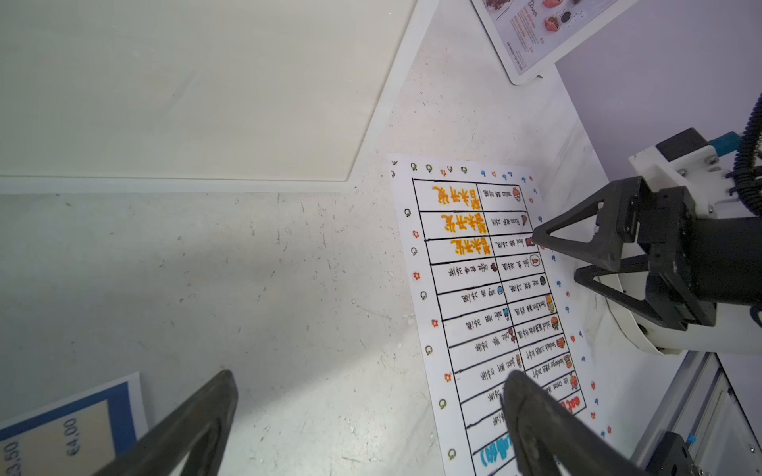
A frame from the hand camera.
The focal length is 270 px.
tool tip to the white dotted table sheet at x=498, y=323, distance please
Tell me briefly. 18 centimetres away.
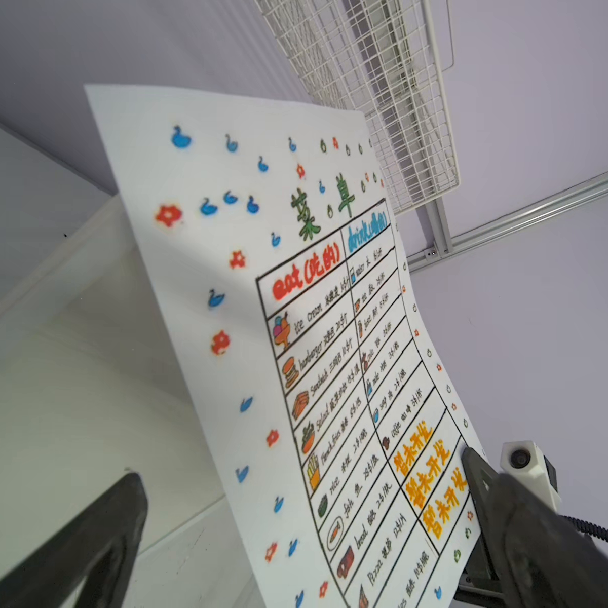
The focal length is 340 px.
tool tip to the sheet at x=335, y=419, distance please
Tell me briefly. 8 centimetres away.
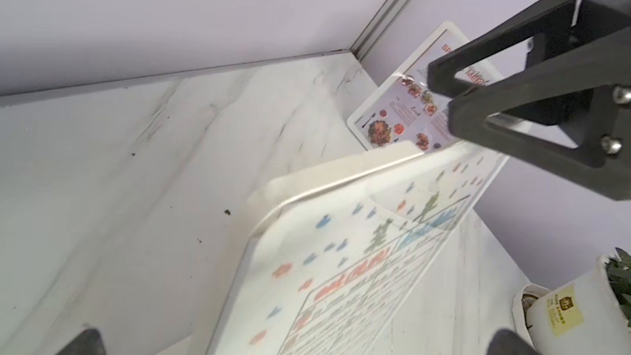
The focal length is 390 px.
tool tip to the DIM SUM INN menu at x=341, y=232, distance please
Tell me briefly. 5 centimetres away.
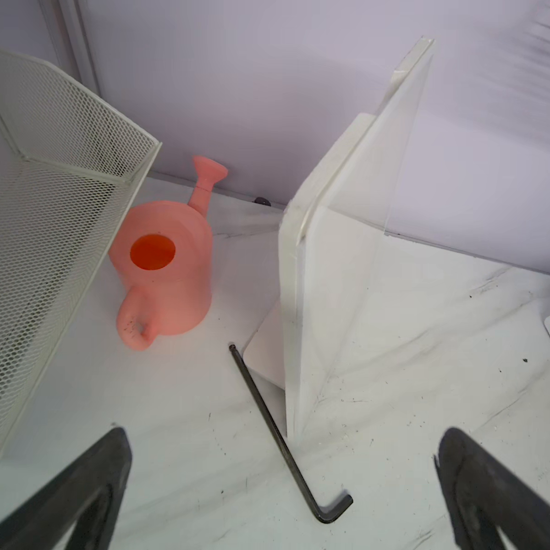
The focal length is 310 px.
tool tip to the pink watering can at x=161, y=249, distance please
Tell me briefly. 25 centimetres away.
